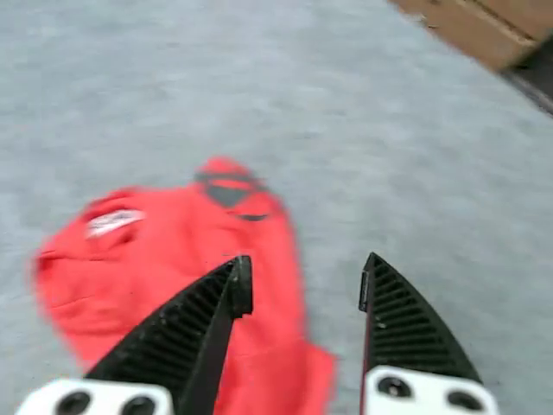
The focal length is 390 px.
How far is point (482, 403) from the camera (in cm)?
7.2
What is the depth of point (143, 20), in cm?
35.5
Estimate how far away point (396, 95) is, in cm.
34.5
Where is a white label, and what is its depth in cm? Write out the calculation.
Position in the image: (100, 225)
Opposite edges: (89, 230), (138, 211)
Size in pixels = √((138 - 89)² + (230 - 211)²) = 53 px
Physical size ≈ 3.6 cm
Depth = focal length × physical size / size in pixels = 390 × 3.6 / 53 = 26.5 cm
